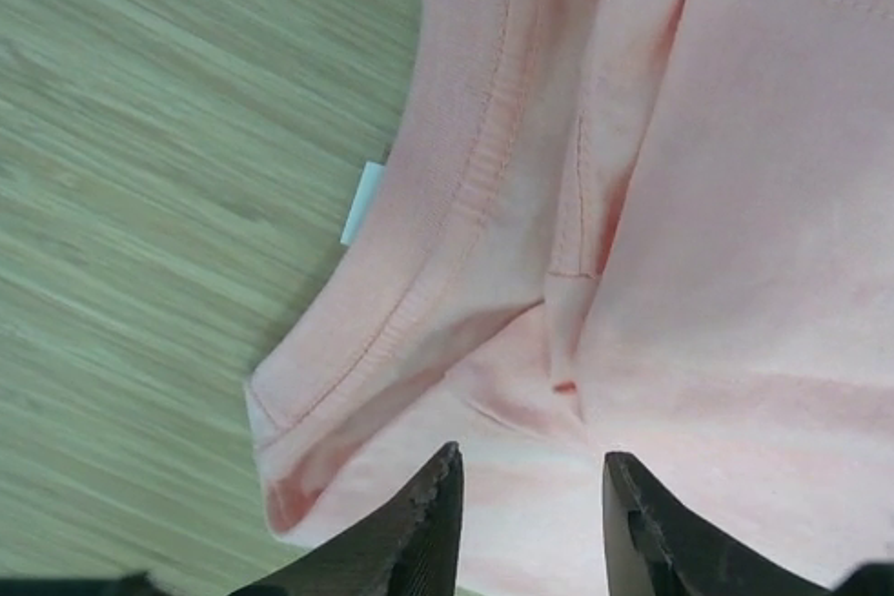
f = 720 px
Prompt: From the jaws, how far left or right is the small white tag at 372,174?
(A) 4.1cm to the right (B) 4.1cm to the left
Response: (B) 4.1cm to the left

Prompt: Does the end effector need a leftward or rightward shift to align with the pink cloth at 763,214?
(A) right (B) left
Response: (A) right

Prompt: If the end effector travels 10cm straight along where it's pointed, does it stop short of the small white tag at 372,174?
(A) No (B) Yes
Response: (A) No

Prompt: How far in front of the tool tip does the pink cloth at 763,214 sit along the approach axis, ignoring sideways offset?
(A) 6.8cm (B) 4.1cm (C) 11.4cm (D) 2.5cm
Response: (B) 4.1cm

